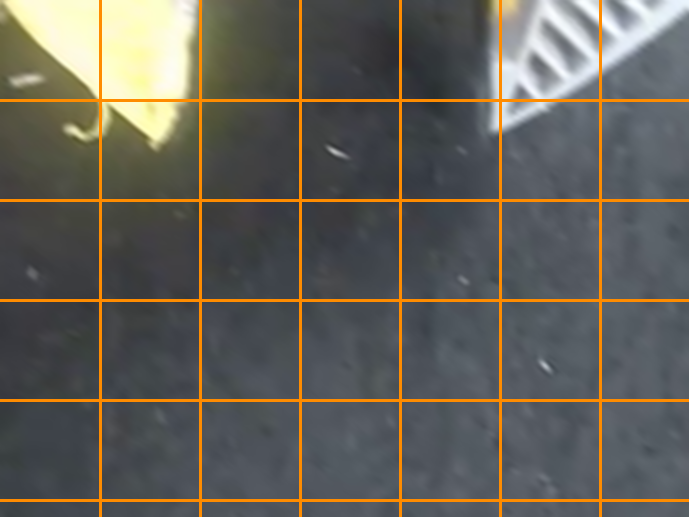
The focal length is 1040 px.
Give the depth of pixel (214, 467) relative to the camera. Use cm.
About 12.2 cm.
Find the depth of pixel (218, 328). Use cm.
About 12.3 cm.
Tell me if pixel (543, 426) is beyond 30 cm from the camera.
No.
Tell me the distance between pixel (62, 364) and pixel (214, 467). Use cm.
About 2.1 cm.
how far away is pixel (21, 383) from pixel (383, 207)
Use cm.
About 4.7 cm.
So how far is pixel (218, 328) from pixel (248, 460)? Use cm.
About 1.6 cm.
